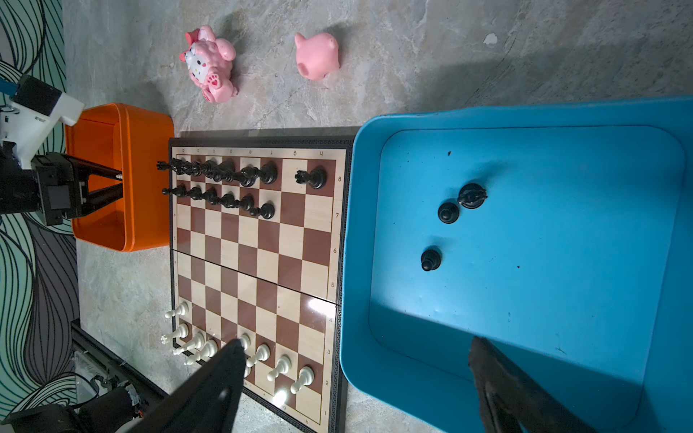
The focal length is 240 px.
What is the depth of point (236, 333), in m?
0.296
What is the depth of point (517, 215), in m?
0.173
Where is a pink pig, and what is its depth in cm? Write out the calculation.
Location: (208, 57)
Endpoints: (189, 76), (235, 51)
Apparent size = √((235 − 189)² + (76 − 51)²) = 52 px
Real size ≈ 5.8 cm
Depth = focal length × real size ÷ apparent size = 240 × 5.8 ÷ 52 = 26.8 cm
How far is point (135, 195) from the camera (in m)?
0.315
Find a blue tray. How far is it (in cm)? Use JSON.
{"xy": [561, 277], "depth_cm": 16.4}
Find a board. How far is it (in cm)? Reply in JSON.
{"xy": [256, 271], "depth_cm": 27.3}
